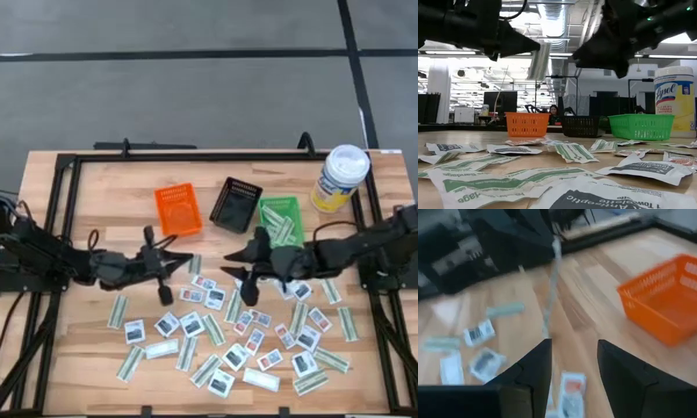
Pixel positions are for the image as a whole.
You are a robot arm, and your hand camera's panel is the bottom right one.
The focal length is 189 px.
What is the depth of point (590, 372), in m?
0.257
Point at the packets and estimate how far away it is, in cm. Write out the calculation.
Location: (479, 333)
Endpoints: (464, 339), (492, 327)
Span in pixels = √((492 − 464)² + (339 − 327)²) = 30 px
True span ≈ 5.8 cm
Depth = focal length × true span ÷ span in pixels = 189 × 5.8 ÷ 30 = 36.5 cm
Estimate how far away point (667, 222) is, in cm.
54.3
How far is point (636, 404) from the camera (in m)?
0.064
